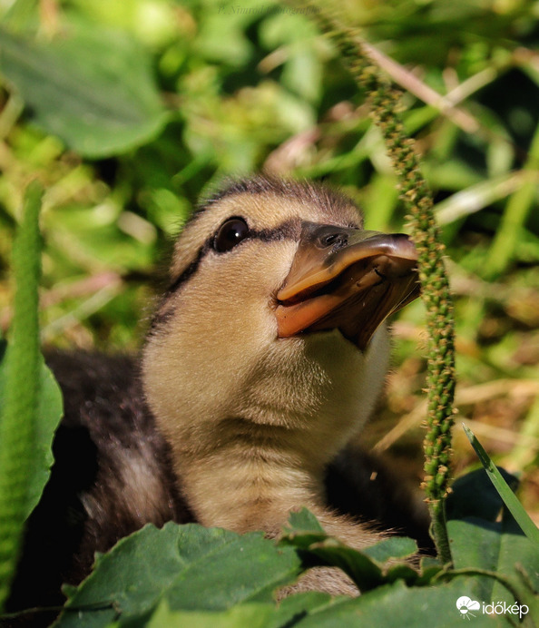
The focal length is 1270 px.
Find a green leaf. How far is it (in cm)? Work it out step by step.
Location: (180, 574)
Edge pixels: (69, 599), (296, 555)
Span in pixels = √((296 − 69)² + (599 − 555)²) = 231 px
True span ≈ 3.1 cm
Depth = focal length × true span ÷ span in pixels = 1270 × 3.1 ÷ 231 = 17.0 cm
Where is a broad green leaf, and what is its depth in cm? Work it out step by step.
Location: (347, 555)
Edge pixels: (286, 534), (416, 574)
Span in pixels = √((416 − 286)² + (574 − 534)²) = 136 px
True span ≈ 1.8 cm
Depth = focal length × true span ÷ span in pixels = 1270 × 1.8 ÷ 136 = 16.8 cm
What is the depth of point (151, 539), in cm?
17.4
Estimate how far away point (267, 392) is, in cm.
20.4
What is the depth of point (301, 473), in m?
0.218
